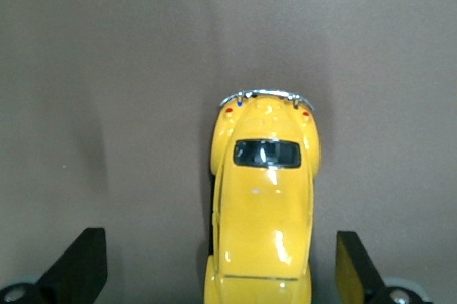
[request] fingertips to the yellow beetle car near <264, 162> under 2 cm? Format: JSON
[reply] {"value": false}
